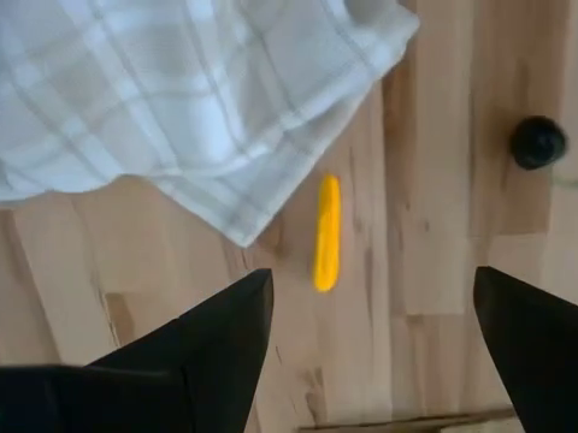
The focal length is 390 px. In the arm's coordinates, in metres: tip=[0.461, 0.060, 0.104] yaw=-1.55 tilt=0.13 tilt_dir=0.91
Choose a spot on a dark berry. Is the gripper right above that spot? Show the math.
Dark berry: pixel (537, 143)
Going straight down, the gripper lands at: (381, 197)
Gap right in the picture ≈ 0.073 m
Gap up in the picture ≈ 0.030 m
Picture right, in the arm's axes = (cos(yaw), sin(yaw)) = (cos(-1.55), sin(-1.55)) = (0.021, -1.000)
Picture up, in the arm's axes = (-sin(yaw), cos(yaw)) = (1.000, 0.021)
Move = gap right × picture right + gap up × picture up = 0.073 × (0.021, -1.000) + 0.030 × (1.000, 0.021) = (0.032, -0.072) m
Target = tip + move = (0.461, 0.060) + (0.032, -0.072) = (0.493, -0.012) m
Length of the move = √(0.032² + (-0.072)²) = 0.079 m
Lined up (within 0.02 m)? 0.079 ≥ 0.02, so no
